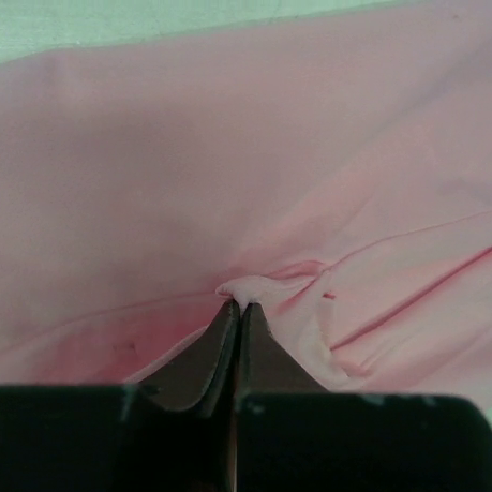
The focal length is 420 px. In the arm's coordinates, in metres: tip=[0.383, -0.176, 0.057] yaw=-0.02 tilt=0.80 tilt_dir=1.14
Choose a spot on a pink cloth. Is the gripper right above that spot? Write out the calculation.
Pink cloth: at (385, 174)
Going straight down, the gripper lands at: (216, 287)
Gap right in the image ≈ 0.084 m
Gap up in the image ≈ 0.050 m
Image right, in the arm's axes = (cos(yaw), sin(yaw)) = (cos(-0.02), sin(-0.02)) = (1.000, -0.020)
Image up, in the arm's axes = (-sin(yaw), cos(yaw)) = (0.020, 1.000)
Move = gap right · image right + gap up · image up = 0.084 · (1.000, -0.020) + 0.050 · (0.020, 1.000) = (0.085, 0.048) m
Target = tip + move = (0.383, -0.176) + (0.085, 0.048) = (0.468, -0.128) m
Length of the move = √(0.085² + 0.048²) = 0.098 m
Lined up (within 0.02 m)? 0.098 ≥ 0.02, so no
